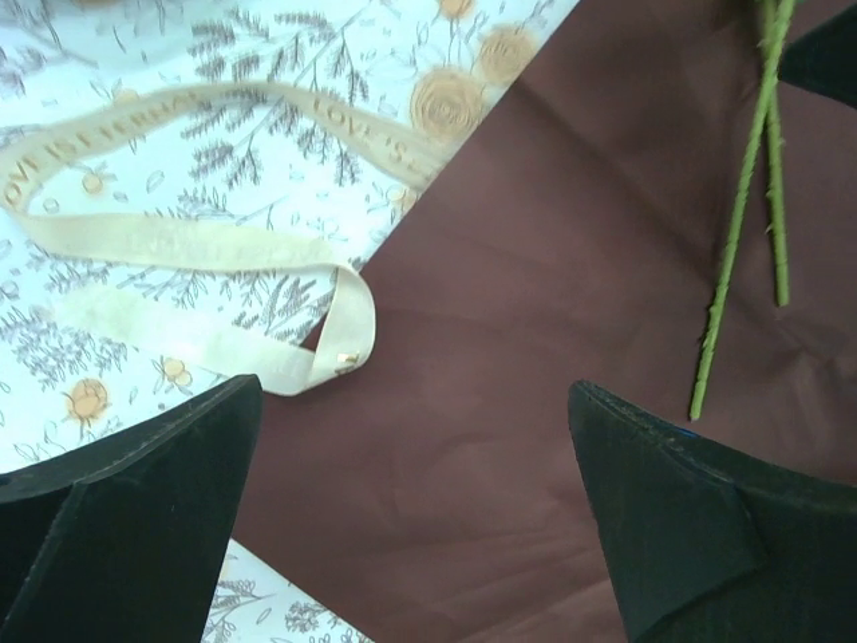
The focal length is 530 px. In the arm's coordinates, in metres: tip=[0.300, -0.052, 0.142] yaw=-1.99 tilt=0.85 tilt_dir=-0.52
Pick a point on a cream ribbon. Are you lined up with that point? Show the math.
Cream ribbon: pixel (201, 241)
Spot straight below the gripper: (389, 352)
Error right in the image ≈ -0.093 m
Error up in the image ≈ 0.056 m
Image right, in the arm's axes = (cos(yaw), sin(yaw)) = (cos(-1.99), sin(-1.99)) = (-0.407, -0.913)
Image up, in the arm's axes = (-sin(yaw), cos(yaw)) = (0.913, -0.407)
Move = error right · image right + error up · image up = -0.093 · (-0.407, -0.913) + 0.056 · (0.913, -0.407) = (0.089, 0.062) m
Target = tip + move = (0.300, -0.052) + (0.089, 0.062) = (0.389, 0.010) m
Length of the move = √(0.089² + 0.062²) = 0.108 m
Lined up (within 0.02 m)? 0.108 ≥ 0.02, so no
